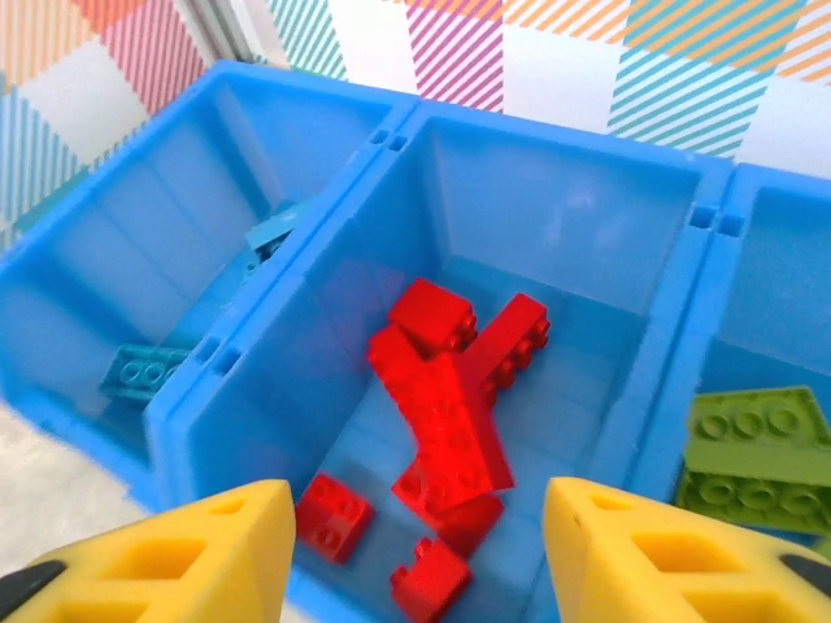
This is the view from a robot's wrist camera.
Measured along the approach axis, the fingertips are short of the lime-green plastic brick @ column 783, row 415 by 13.2 centimetres.
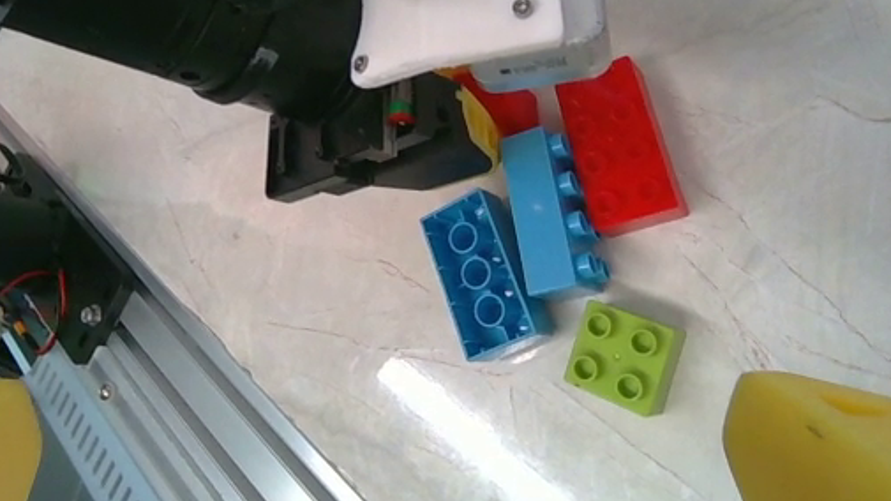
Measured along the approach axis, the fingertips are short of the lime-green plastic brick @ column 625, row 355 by 11.9 centimetres.
